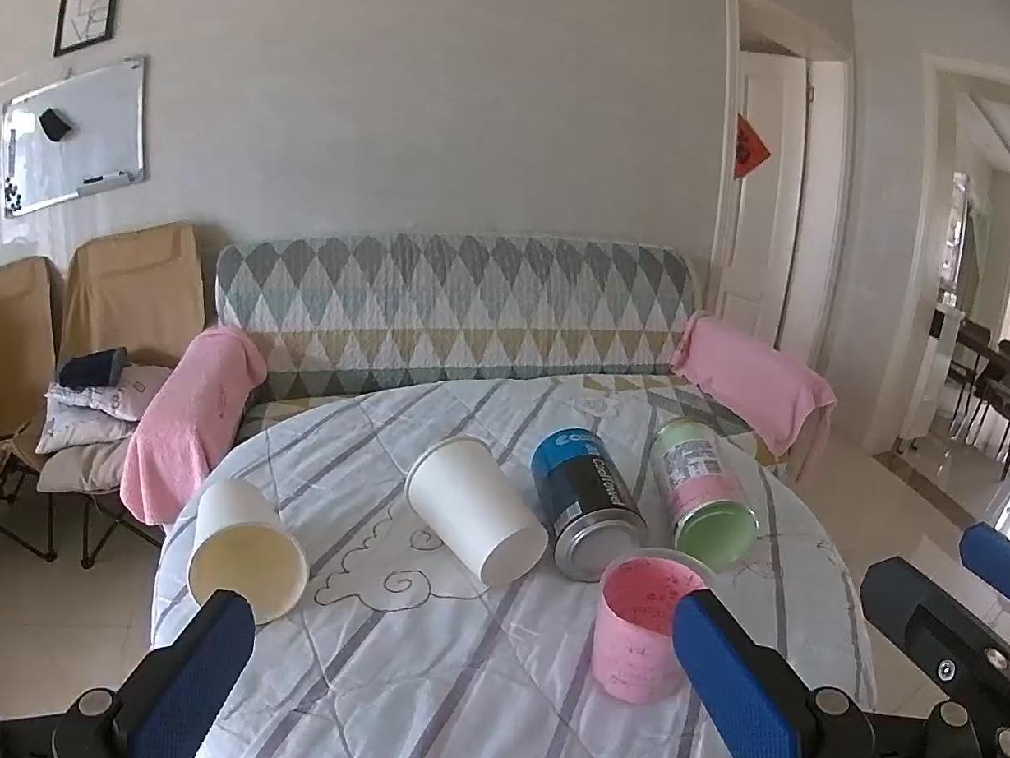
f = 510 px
Tell me how wide the white paper cup at (459, 490) is. Roughly is fine. Answer in a sentence. It's about 56 mm across.
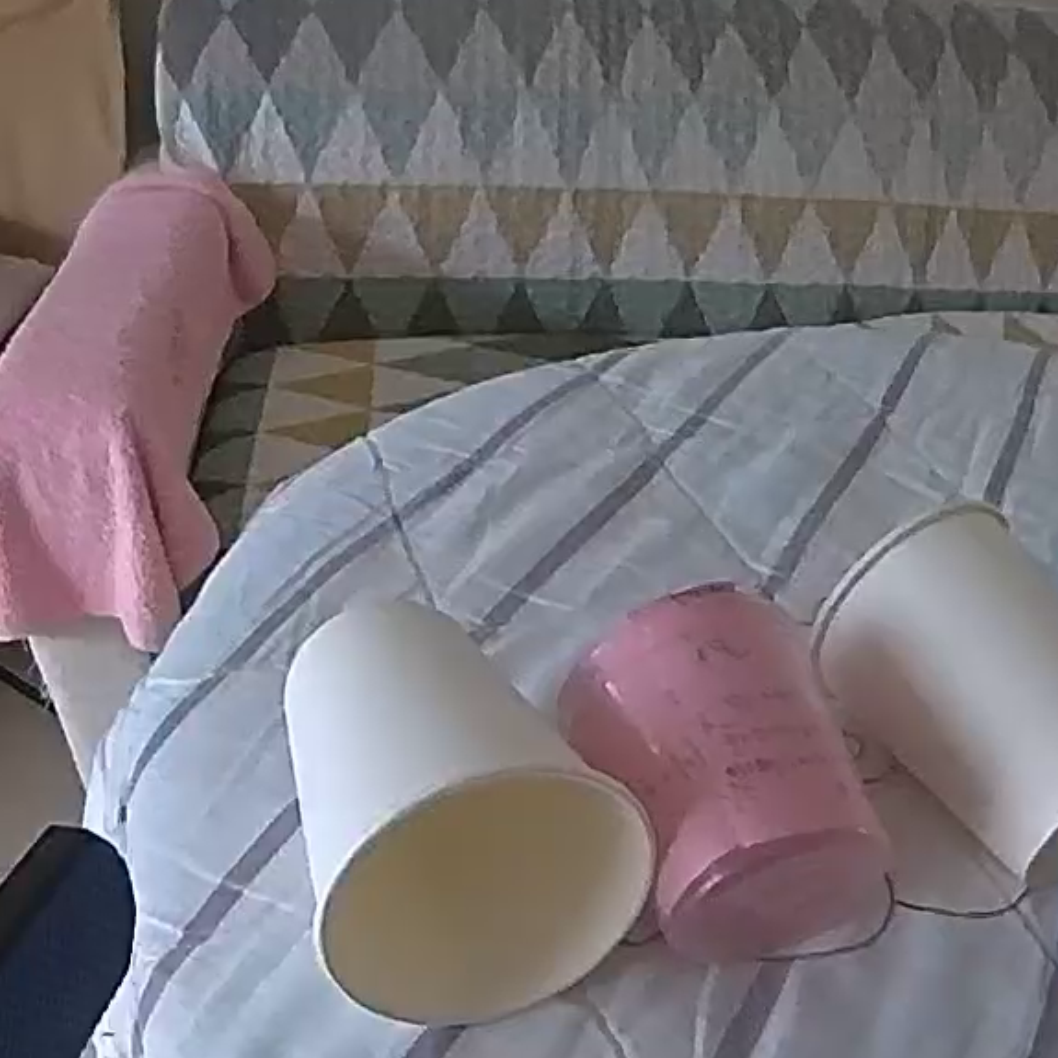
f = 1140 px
Tell me how wide the pink cup at (694, 696) is. Roughly is fine. Answer in a sentence. It's about 46 mm across.
